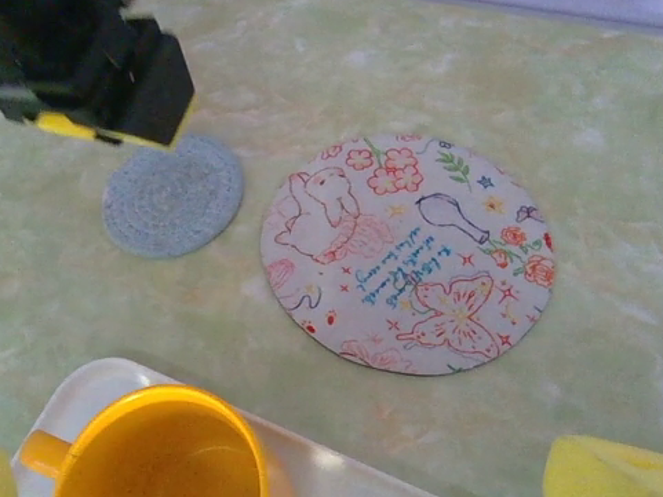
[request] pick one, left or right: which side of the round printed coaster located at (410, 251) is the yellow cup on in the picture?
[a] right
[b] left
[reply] b
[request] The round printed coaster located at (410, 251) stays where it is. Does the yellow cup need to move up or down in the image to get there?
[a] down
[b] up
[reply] b
